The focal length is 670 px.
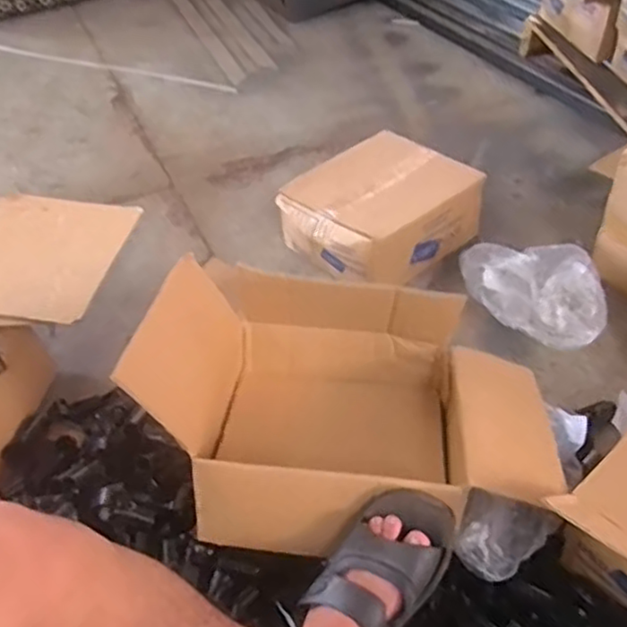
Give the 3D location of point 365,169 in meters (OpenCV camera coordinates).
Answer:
(0.105, -0.289, 1.342)

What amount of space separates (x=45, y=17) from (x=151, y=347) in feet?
6.749

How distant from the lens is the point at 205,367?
30.80 inches

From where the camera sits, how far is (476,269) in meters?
1.173

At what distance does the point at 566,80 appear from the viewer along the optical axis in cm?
184.7

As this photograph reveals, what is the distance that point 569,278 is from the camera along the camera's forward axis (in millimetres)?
1109

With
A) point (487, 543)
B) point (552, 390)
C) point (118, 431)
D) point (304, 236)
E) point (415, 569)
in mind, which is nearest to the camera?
point (415, 569)

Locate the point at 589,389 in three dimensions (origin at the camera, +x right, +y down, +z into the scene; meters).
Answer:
(0.441, 0.121, 1.064)

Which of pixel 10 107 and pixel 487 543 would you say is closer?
pixel 487 543

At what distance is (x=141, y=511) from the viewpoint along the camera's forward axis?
2.802ft

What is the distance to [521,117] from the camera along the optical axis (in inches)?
69.56

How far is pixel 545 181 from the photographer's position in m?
1.608

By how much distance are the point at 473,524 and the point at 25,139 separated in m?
1.496

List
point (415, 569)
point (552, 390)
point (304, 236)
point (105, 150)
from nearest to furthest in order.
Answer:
point (415, 569)
point (552, 390)
point (304, 236)
point (105, 150)

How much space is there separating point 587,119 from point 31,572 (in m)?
1.787

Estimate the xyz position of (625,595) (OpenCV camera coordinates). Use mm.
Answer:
(350, 316, 748)

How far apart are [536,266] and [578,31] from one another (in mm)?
935

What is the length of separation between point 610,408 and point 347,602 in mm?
542

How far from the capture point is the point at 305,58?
2182 mm

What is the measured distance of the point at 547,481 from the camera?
2.496ft

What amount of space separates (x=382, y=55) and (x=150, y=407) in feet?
5.944

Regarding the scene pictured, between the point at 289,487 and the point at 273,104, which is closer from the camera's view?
the point at 289,487

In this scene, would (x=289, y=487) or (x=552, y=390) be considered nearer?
(x=289, y=487)
